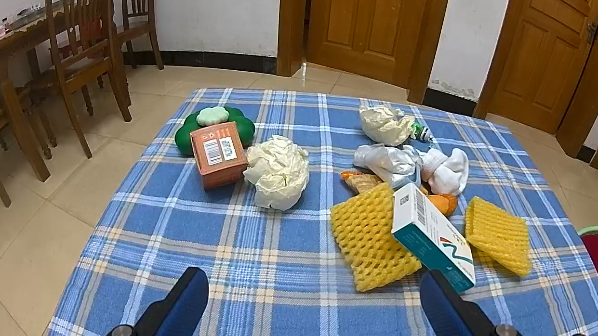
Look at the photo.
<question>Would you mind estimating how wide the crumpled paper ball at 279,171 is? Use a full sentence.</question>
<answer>The real-world width of the crumpled paper ball at 279,171 is close to 5.5 centimeters.</answer>
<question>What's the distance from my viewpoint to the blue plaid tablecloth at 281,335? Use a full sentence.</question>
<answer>The blue plaid tablecloth at 281,335 appears at a camera distance of 18.7 centimeters.</answer>
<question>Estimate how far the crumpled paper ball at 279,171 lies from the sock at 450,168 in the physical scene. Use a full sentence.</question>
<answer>distance from the sock at 450,168 to the crumpled paper ball at 279,171 is roughly 17.8 centimeters</answer>
